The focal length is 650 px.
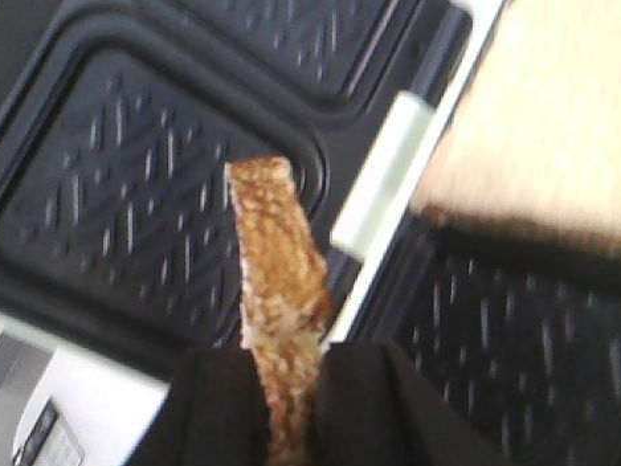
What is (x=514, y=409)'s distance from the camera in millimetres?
224

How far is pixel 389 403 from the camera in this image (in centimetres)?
9.5

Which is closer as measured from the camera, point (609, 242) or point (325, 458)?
point (325, 458)

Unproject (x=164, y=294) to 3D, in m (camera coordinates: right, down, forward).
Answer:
(-0.060, 0.025, 0.266)

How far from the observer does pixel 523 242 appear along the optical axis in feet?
0.807

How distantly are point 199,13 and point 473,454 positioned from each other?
22.6 cm

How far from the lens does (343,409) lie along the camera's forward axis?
0.093 metres

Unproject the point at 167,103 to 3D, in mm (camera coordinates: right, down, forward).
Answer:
(-58, -53, 262)

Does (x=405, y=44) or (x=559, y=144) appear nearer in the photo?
(x=559, y=144)

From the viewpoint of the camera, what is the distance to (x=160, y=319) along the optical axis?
0.266 metres

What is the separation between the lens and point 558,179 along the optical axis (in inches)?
8.80

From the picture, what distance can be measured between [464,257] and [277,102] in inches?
4.03

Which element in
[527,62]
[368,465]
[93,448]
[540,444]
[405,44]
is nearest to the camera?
[368,465]

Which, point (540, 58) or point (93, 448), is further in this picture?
point (93, 448)

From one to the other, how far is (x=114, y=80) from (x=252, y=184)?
0.145 metres

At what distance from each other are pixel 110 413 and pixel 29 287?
1.041 feet

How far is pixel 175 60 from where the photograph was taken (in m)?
0.260

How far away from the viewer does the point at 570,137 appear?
0.228 meters

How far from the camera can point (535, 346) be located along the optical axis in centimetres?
22.9

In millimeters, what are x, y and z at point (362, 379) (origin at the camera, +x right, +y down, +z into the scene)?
(8, 22, 100)

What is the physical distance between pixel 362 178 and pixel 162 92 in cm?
9.7

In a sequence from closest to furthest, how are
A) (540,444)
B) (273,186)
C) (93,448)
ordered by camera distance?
(273,186), (540,444), (93,448)
